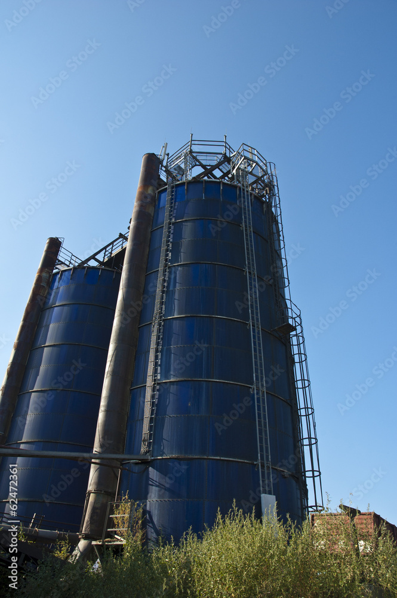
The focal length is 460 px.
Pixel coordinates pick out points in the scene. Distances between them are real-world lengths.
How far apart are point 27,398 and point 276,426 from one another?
605 inches

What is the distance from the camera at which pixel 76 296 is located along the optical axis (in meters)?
30.7

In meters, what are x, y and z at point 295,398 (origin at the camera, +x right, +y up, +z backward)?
(5.00, -5.14, -23.67)

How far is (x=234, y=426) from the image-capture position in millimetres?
19250

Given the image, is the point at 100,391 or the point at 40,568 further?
the point at 100,391

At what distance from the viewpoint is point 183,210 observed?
25344 mm

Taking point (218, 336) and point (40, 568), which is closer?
point (40, 568)

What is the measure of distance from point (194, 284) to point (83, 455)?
363 inches

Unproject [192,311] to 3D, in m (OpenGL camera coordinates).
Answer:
(-0.28, -0.58, -21.72)

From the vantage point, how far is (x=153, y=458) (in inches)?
746

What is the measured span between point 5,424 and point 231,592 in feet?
70.8

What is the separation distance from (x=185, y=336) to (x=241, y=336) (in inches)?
105

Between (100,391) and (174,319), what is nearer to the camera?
(174,319)

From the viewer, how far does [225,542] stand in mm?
10609

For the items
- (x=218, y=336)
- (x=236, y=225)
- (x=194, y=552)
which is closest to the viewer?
(x=194, y=552)

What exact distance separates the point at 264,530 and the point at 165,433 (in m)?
8.99

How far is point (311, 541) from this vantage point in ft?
33.7

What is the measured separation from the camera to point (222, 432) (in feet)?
62.2

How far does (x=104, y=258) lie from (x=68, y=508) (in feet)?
58.9

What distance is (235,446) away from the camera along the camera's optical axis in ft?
61.8

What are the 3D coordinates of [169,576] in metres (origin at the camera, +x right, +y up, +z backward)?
(-0.66, -6.41, -10.60)

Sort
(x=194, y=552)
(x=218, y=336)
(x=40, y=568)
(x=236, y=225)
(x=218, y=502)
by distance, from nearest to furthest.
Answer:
(x=194, y=552) < (x=40, y=568) < (x=218, y=502) < (x=218, y=336) < (x=236, y=225)

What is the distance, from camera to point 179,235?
80.5 ft
